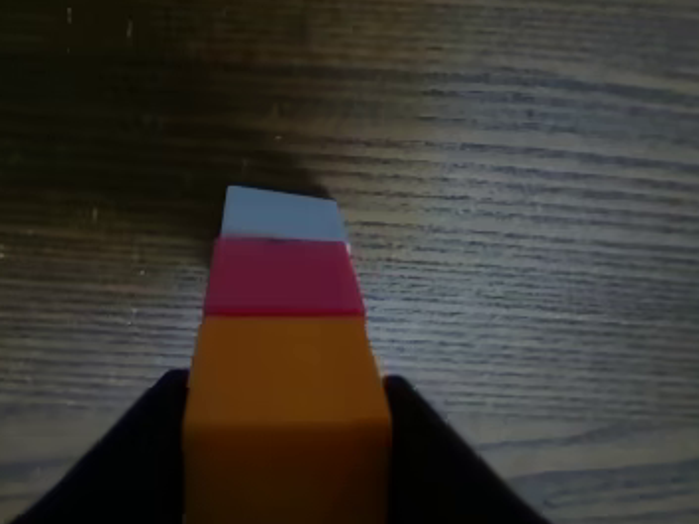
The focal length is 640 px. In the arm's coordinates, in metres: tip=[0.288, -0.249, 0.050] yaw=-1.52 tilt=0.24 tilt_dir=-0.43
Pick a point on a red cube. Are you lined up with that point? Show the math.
Red cube: pixel (284, 277)
Where the gripper would land: (276, 412)
Gap right in the image ≈ 0.003 m
Gap up in the image ≈ 0.013 m
Image right, in the arm's axes = (cos(yaw), sin(yaw)) = (cos(-1.52), sin(-1.52)) = (0.051, -0.999)
Image up, in the arm's axes = (-sin(yaw), cos(yaw)) = (0.999, 0.051)
Move = gap right × image right + gap up × image up = 0.003 × (0.051, -0.999) + 0.013 × (0.999, 0.051) = (0.013, -0.002) m
New position = tip + move = (0.288, -0.249) + (0.013, -0.002) = (0.301, -0.251) m
Length of the move = √(0.013² + (-0.002)²) = 0.013 m
Lined up (within 0.02 m)? 0.013 < 0.02, so yes
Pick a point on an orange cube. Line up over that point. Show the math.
Orange cube: pixel (284, 410)
Where the gripper would land: (276, 412)
Gap right in the image ≈ 0.001 m
Gap up in the image ≈ 0.010 m
Image right, in the arm's axes = (cos(yaw), sin(yaw)) = (cos(-1.52), sin(-1.52)) = (0.051, -0.999)
Image up, in the arm's axes = (-sin(yaw), cos(yaw)) = (0.999, 0.051)
Move = gap right × image right + gap up × image up = 0.001 × (0.051, -0.999) + 0.010 × (0.999, 0.051) = (0.010, 0.000) m
New position = tip + move = (0.288, -0.249) + (0.010, 0.000) = (0.298, -0.249) m
Length of the move = √(0.010² + 0.000²) = 0.010 m
Lined up before moving (within 0.02 m)? 0.010 < 0.02, so yes
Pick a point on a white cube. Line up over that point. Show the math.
White cube: pixel (288, 214)
Where the gripper would land: (276, 412)
Gap right in the image ≈ 0.005 m
Gap up in the image ≈ 0.015 m
Image right, in the arm's axes = (cos(yaw), sin(yaw)) = (cos(-1.52), sin(-1.52)) = (0.051, -0.999)
Image up, in the arm's axes = (-sin(yaw), cos(yaw)) = (0.999, 0.051)
Move = gap right × image right + gap up × image up = 0.005 × (0.051, -0.999) + 0.015 × (0.999, 0.051) = (0.015, -0.004) m
New position = tip + move = (0.288, -0.249) + (0.015, -0.004) = (0.303, -0.253) m
Length of the move = √(0.015² + (-0.004)²) = 0.016 m
Lined up before moving (within 0.02 m)? 0.016 < 0.02, so yes
